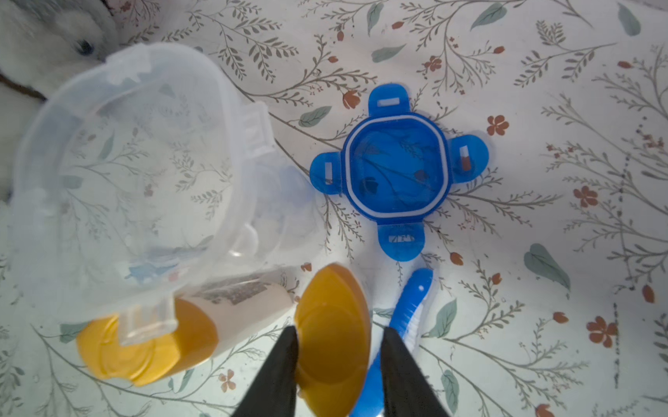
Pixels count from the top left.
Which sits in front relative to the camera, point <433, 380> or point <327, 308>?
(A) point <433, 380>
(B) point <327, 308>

B

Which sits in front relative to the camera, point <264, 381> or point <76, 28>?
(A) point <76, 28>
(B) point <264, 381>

B

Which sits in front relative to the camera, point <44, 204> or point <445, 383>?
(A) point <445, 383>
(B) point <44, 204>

B

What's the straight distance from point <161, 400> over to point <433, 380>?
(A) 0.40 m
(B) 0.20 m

B

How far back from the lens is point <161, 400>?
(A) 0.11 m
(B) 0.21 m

B

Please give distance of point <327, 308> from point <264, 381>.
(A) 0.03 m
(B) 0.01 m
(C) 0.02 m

A

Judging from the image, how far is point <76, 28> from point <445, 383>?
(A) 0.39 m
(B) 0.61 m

A

